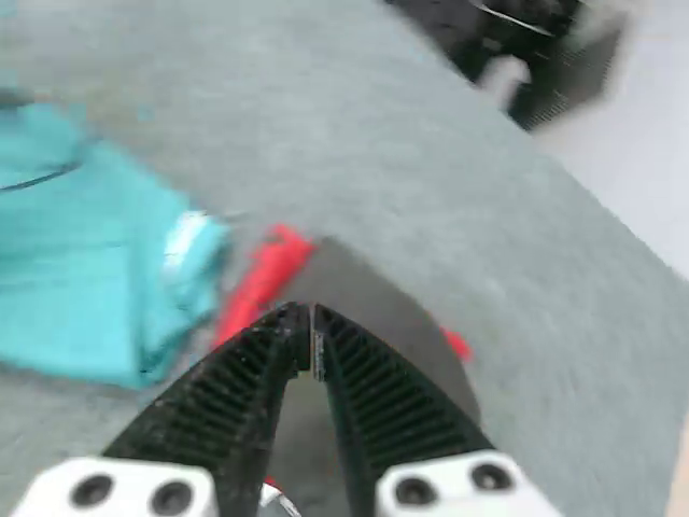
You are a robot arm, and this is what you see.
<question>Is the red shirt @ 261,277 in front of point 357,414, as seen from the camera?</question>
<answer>No.</answer>
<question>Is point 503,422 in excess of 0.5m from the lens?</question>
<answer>No.</answer>
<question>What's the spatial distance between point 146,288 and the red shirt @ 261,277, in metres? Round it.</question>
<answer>About 0.07m.</answer>
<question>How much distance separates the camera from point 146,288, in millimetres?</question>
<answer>About 300mm.</answer>
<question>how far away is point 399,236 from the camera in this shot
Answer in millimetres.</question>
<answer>About 378mm.</answer>
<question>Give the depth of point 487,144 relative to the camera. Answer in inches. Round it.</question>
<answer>About 17in.</answer>
